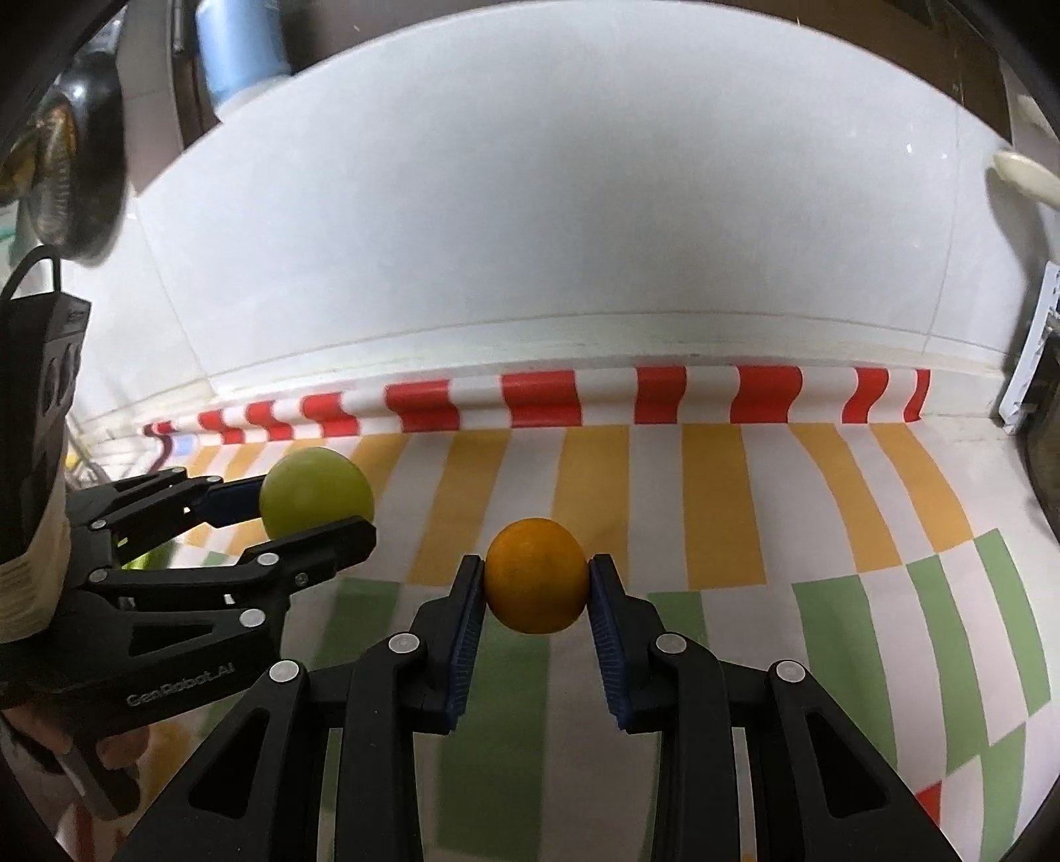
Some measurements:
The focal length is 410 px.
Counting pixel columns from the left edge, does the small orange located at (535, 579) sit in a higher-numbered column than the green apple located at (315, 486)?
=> yes
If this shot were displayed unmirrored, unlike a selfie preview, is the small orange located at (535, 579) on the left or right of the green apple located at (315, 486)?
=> right
